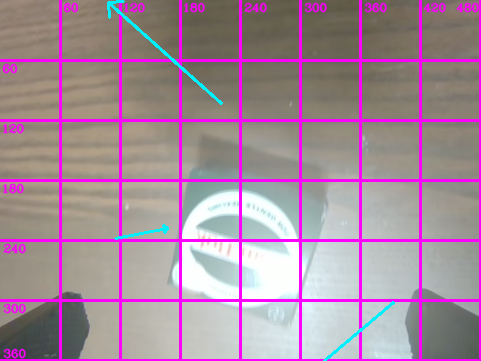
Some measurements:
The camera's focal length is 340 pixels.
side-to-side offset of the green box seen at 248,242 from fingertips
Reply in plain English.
The lateral move that lines the hand up with the green box seen at 248,242 is 0.5 cm to the right.

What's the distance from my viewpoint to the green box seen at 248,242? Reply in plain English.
Measured from the camera, the green box seen at 248,242 is 15.5 cm away.

